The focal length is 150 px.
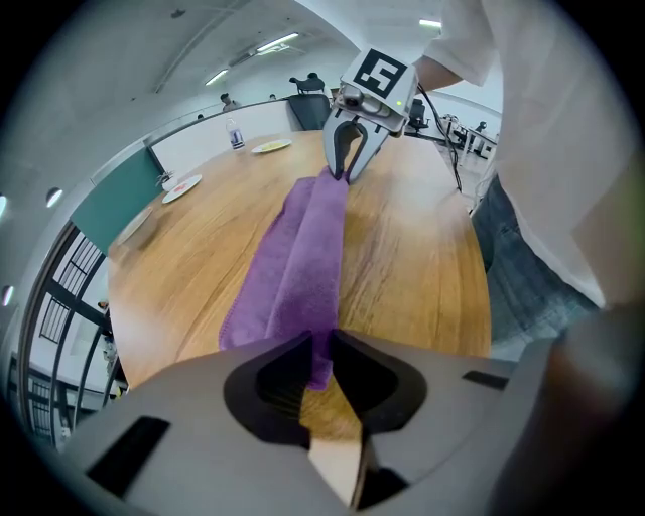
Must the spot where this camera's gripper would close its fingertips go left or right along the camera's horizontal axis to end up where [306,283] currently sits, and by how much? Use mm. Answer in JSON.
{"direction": "left", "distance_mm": 21}

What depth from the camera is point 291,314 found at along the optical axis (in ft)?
0.40

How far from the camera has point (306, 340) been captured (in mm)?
92

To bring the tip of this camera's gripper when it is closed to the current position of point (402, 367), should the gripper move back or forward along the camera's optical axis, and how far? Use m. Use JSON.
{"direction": "back", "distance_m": 0.059}

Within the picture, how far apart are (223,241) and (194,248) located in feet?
0.19

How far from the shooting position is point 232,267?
16.2 cm

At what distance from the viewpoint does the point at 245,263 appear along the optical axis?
16.4 cm

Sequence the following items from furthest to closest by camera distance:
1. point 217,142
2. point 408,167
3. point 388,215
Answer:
point 217,142 > point 408,167 > point 388,215

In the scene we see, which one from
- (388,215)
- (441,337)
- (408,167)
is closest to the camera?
(441,337)

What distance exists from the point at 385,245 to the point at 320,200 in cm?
10.3

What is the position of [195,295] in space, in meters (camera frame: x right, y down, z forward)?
(-0.145, 0.045, 0.143)

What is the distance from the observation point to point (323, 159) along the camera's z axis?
33.8 centimetres

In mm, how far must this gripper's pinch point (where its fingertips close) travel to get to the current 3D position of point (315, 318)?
16

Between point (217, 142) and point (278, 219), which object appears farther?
point (217, 142)

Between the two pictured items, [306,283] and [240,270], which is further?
[240,270]

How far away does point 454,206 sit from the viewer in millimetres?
195

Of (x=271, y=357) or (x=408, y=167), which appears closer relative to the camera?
(x=271, y=357)

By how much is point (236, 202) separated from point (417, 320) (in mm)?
323

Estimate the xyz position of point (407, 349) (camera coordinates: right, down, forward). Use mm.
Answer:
(45, 48, 65)

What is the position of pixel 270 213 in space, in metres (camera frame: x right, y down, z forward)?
(-0.076, -0.066, 0.217)

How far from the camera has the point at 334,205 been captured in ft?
0.62

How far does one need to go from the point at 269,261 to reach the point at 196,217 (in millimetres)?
231

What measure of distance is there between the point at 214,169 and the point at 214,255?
0.48 meters

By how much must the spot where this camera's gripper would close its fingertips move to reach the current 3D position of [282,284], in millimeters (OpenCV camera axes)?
(-44, -27, 30)

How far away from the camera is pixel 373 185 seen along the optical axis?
23.9 centimetres

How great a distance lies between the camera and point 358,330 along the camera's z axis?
0.11m

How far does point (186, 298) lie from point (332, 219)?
0.20 metres
